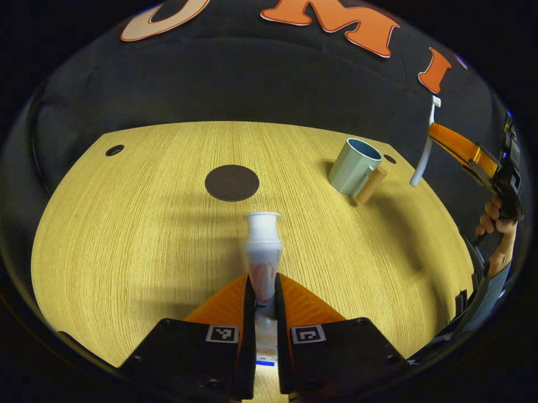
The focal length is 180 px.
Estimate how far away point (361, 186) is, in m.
0.304
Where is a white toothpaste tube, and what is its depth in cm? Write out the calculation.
Pixel: (265, 245)
Endpoints: (247, 261), (278, 261)
Span in pixels = 278 - 247 = 31 px
Physical span: about 2.3 cm
Depth = focal length * physical span / span in pixels = 180 * 2.3 / 31 = 13.4 cm
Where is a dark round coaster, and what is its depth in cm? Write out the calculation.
Pixel: (232, 179)
Endpoints: (204, 183), (259, 183)
Span in pixels = 259 - 204 = 55 px
Physical span: about 9.8 cm
Depth = focal length * physical span / span in pixels = 180 * 9.8 / 55 = 32.1 cm
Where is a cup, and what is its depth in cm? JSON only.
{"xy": [357, 163], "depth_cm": 28.2}
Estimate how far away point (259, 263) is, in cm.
12.3
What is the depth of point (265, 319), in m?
0.107
